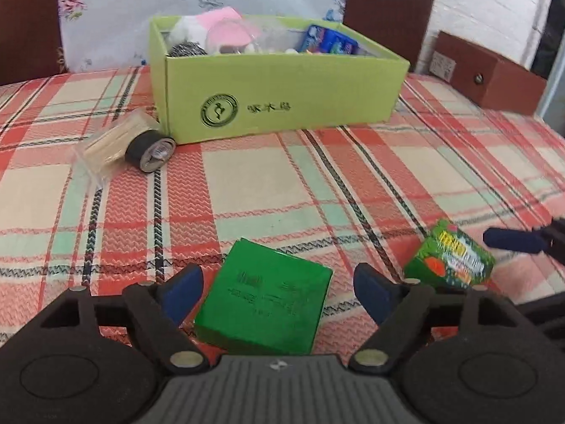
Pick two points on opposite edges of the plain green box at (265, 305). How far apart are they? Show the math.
Physical size ≈ 4.9 cm
Opposite edges: (211, 287), (318, 323)
Size in pixels = √((318 - 211)² + (323 - 287)²) = 113 px
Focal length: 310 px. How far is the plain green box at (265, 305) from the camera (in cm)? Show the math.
Distance = focal length × physical size / size in pixels = 310 × 4.9 / 113 = 13.4 cm
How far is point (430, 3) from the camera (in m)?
0.503
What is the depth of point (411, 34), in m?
0.542
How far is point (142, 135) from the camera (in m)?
0.238
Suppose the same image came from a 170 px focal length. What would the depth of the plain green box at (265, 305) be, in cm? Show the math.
Distance = focal length × physical size / size in pixels = 170 × 4.9 / 113 = 7.4 cm
